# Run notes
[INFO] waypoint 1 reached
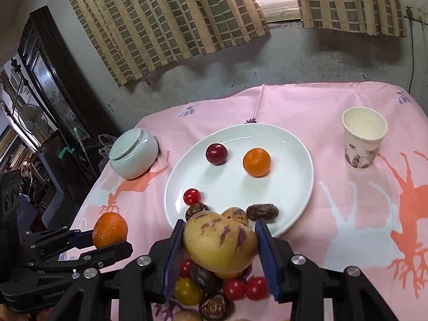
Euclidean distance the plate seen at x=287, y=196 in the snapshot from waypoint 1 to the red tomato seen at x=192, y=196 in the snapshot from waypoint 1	15.1 centimetres
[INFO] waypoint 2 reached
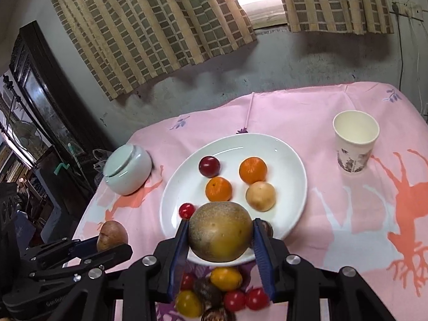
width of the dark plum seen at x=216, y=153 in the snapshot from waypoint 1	4.3 centimetres
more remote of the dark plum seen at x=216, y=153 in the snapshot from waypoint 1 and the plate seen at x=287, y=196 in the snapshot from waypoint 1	the dark plum
